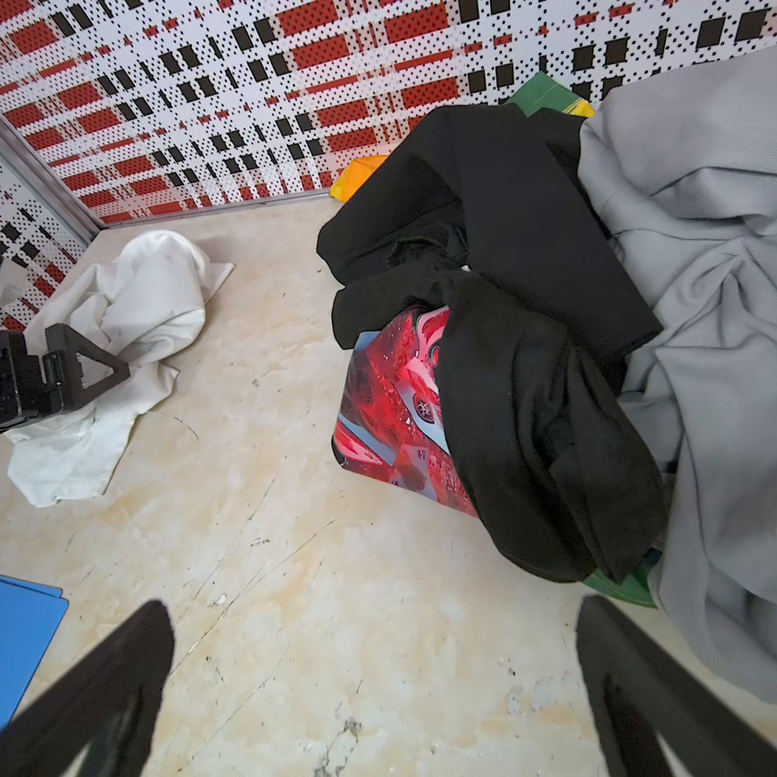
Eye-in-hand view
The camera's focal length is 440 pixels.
Specify the displacement of the fingertips to the black garment located at <472, 198>, resolved along the gripper's left-right, up-down and forward-back axes. Tell me briefly. Answer: Travel 63 mm right, 59 mm up and 232 mm forward.
